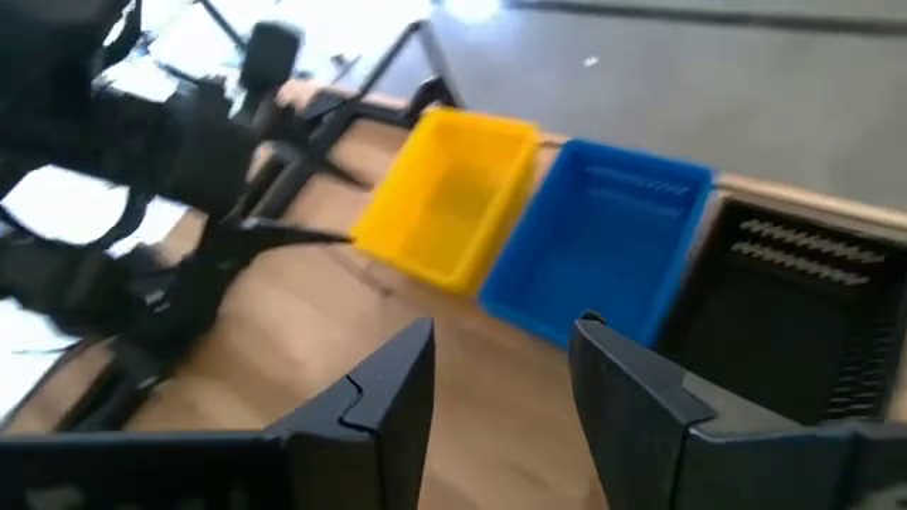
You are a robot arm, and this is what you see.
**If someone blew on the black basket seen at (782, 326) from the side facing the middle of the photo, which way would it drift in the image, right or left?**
right

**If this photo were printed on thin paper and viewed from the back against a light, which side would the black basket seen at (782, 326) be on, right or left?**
left

